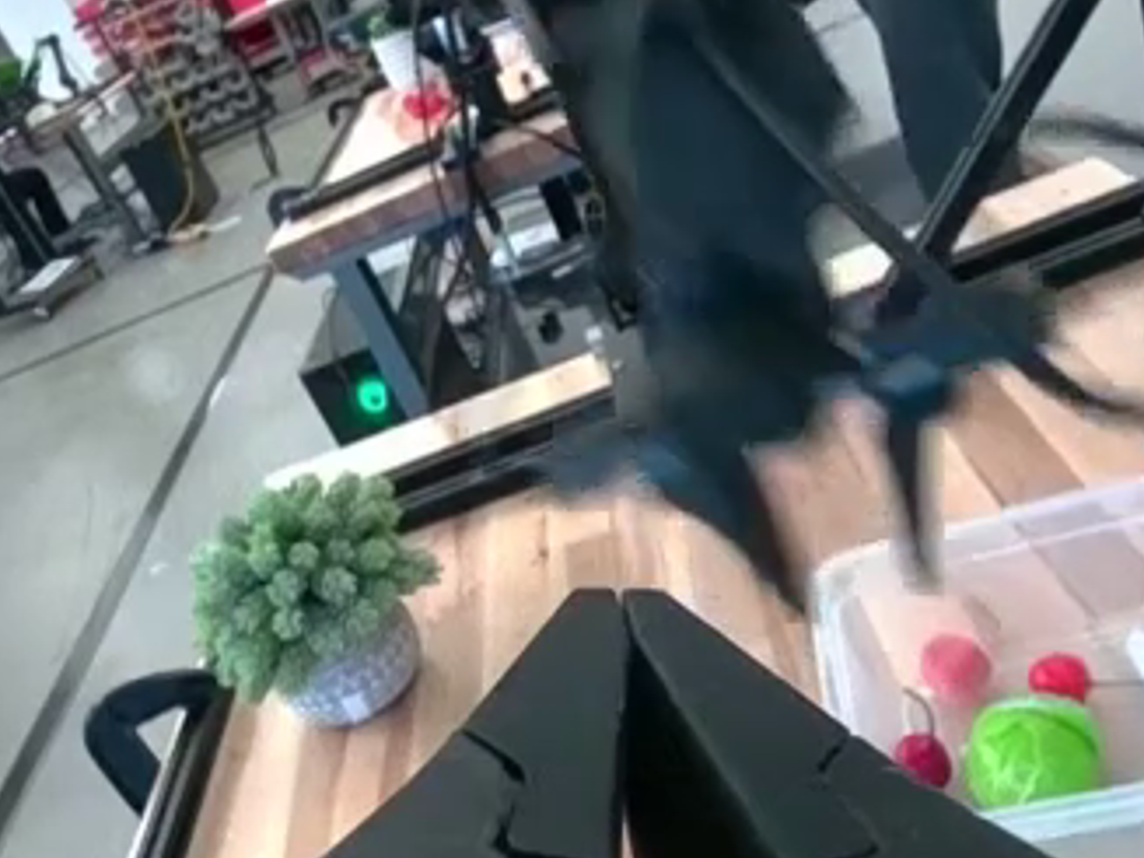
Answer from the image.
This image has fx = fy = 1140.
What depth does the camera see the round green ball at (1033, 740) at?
43.4 cm
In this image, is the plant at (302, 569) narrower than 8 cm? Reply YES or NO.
NO
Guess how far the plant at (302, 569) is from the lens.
61.4 cm
